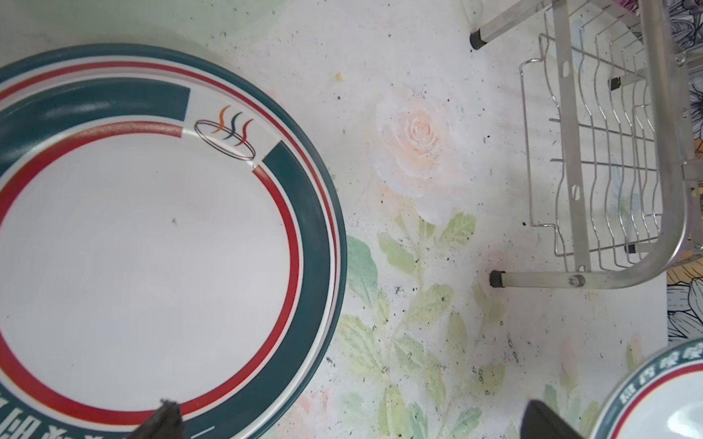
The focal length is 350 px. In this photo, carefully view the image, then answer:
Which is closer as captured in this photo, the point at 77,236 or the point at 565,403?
the point at 77,236

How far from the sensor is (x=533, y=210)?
1.301 ft

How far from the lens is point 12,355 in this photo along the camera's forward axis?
152 millimetres

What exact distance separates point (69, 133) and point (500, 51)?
0.393 meters

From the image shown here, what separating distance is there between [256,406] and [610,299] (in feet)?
1.621

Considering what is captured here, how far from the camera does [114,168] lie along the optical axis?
17.9cm

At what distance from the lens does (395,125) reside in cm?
30.0

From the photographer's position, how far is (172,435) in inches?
3.47

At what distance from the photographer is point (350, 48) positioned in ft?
0.924

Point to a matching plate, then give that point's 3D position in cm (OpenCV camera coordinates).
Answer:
[124, 258], at (-11.5, 1.9, 18.2)

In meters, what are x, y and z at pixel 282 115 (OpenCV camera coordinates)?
(-0.041, -0.058, 0.214)

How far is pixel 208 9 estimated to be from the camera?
0.227 metres

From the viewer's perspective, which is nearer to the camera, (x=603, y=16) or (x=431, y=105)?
(x=431, y=105)

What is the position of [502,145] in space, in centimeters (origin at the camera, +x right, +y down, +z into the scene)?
(16.1, -7.4, 37.7)

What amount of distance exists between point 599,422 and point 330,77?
272mm

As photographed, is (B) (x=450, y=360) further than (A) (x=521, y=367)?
No

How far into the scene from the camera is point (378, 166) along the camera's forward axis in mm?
287

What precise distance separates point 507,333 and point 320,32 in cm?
31.2
